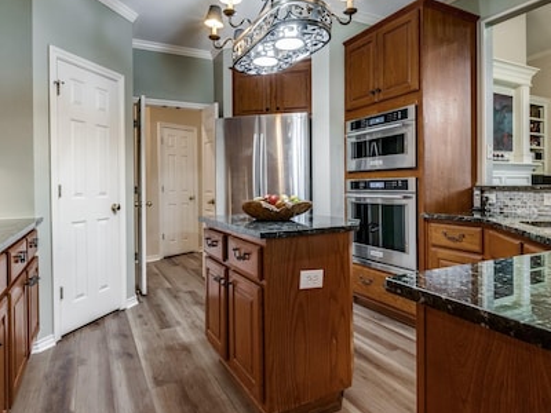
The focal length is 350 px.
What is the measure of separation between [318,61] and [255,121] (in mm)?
888

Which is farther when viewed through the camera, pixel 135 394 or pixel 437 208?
pixel 437 208

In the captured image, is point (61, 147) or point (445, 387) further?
point (61, 147)

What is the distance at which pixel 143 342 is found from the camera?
2566 millimetres

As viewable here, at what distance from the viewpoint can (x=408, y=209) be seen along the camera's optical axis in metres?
2.76

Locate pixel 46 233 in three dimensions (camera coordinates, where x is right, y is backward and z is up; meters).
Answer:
(-1.61, -2.44, -0.18)

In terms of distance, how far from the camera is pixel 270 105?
376 cm

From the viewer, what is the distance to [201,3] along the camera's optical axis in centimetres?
306

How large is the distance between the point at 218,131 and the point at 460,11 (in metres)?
2.49

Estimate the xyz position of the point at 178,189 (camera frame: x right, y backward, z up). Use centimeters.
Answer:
(-157, -561, 29)

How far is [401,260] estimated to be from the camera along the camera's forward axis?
2.84 meters

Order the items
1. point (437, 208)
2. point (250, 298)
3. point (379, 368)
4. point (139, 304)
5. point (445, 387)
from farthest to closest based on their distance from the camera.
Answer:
point (139, 304) → point (437, 208) → point (379, 368) → point (250, 298) → point (445, 387)

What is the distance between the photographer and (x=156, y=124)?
529 cm

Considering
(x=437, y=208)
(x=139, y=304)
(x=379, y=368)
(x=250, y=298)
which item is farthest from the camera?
(x=139, y=304)

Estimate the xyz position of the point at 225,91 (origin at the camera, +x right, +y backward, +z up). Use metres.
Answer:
(-0.58, -3.95, 1.32)

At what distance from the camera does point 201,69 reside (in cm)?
417

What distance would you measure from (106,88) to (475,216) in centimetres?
304

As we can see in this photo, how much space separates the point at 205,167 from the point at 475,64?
3.37 meters

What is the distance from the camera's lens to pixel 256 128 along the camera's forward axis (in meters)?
3.72

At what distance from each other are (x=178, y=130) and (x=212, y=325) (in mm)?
4010

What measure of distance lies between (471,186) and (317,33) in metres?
1.86

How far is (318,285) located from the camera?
174cm

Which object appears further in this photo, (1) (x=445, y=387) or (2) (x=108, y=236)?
(2) (x=108, y=236)
